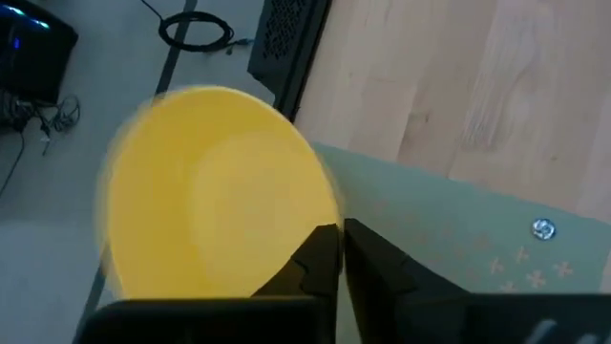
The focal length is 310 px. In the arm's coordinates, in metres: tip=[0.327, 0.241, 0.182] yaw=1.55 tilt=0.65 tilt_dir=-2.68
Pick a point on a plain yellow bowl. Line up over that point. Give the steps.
Plain yellow bowl: at (217, 191)
Spot straight below the gripper: (387, 237)
Error right in the image ≈ -0.070 m
Error up in the image ≈ 0.022 m
Image right, in the arm's axes = (cos(yaw), sin(yaw)) = (cos(1.55), sin(1.55)) = (0.021, 1.000)
Image up, in the arm's axes = (-sin(yaw), cos(yaw)) = (-1.000, 0.021)
Move = error right × image right + error up × image up = -0.070 × (0.021, 1.000) + 0.022 × (-1.000, 0.021) = (-0.023, -0.070) m
Goal = tip + move = (0.327, 0.241) + (-0.023, -0.070) = (0.304, 0.171) m
Length of the move = √((-0.023)² + (-0.070)²) = 0.074 m
Lined up before moving (within 0.02 m)? 0.074 ≥ 0.02, so no
